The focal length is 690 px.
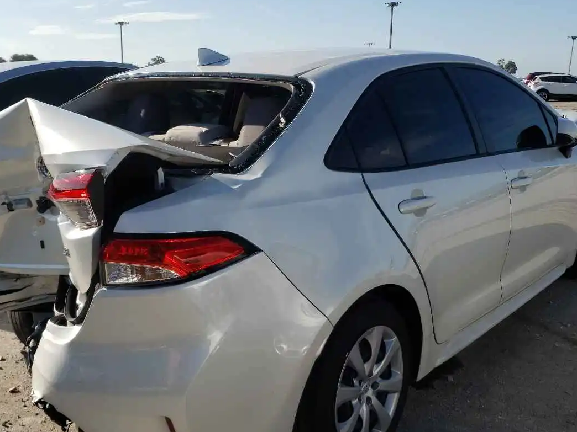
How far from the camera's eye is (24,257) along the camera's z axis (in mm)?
2965

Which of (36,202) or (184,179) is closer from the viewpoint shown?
(184,179)

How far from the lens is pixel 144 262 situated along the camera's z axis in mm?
2101

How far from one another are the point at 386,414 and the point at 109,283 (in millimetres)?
1343

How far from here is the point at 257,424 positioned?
90.1 inches

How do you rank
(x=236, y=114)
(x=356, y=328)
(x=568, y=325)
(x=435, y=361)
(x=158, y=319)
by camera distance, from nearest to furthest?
(x=158, y=319), (x=356, y=328), (x=435, y=361), (x=236, y=114), (x=568, y=325)

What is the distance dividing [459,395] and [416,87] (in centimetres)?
155

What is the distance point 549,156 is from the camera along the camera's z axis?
4.17 metres

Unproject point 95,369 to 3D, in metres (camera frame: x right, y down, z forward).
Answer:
(-0.61, 0.49, 2.13)

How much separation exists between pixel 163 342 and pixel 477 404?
1.92 metres

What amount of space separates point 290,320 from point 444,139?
1435 mm

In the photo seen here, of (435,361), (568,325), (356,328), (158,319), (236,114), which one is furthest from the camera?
(568,325)

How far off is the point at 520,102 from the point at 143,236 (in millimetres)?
2803

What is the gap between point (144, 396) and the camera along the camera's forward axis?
210 cm

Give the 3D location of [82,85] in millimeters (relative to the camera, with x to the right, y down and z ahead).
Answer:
(-1877, -1189, 6242)

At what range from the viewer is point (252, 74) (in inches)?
121

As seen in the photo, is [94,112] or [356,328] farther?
[94,112]

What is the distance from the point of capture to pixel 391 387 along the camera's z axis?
9.34 feet

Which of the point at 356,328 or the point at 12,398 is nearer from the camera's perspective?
the point at 356,328

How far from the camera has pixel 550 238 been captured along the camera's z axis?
4247 mm

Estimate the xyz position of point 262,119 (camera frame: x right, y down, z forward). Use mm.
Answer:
(-118, -430, 3085)

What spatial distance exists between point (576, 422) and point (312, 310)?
1655 millimetres

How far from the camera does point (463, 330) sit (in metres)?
3.32
